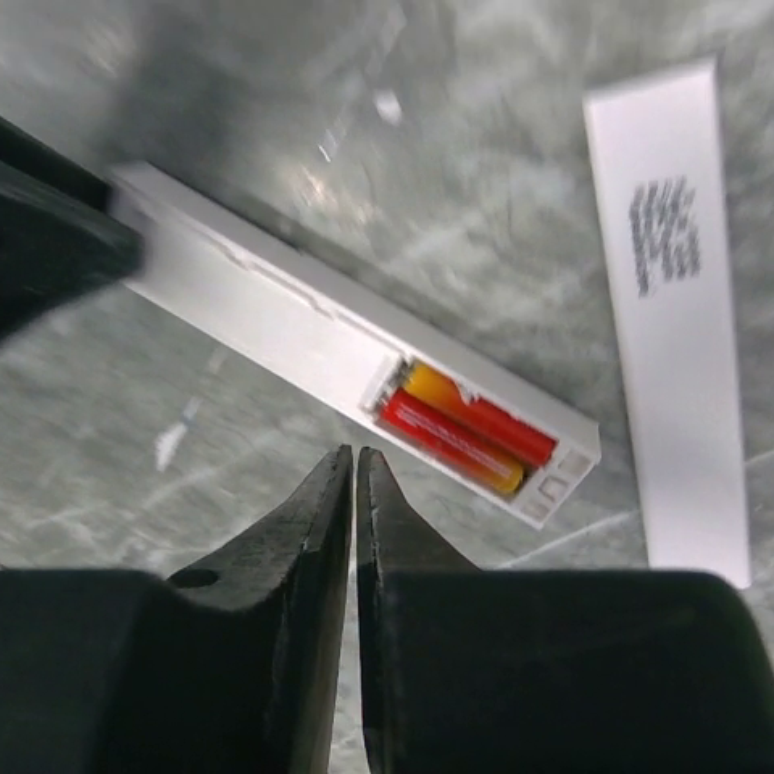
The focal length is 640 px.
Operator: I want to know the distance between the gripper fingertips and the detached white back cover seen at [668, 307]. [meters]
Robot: 0.093
